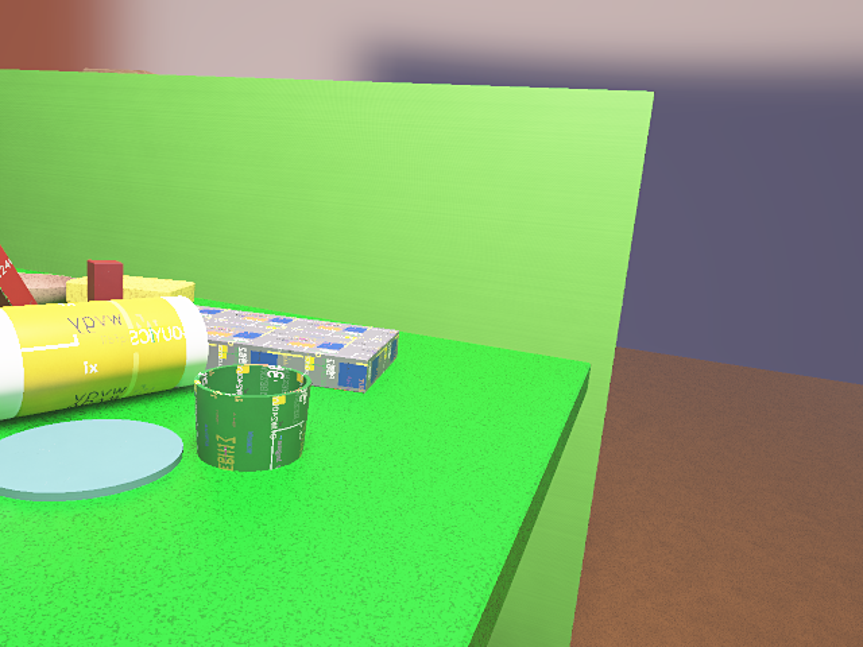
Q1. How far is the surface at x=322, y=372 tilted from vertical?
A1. 0°

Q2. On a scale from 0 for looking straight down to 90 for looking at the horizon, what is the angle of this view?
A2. 79°

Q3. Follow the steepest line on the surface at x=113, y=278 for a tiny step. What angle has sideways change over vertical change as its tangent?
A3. 0°

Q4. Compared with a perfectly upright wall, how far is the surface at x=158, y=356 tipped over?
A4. 1°

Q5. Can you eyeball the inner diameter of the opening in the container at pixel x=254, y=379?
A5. 2.1 in

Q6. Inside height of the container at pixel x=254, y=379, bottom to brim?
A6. 1.3 in

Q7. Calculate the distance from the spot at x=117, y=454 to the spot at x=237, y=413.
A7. 2.5 in

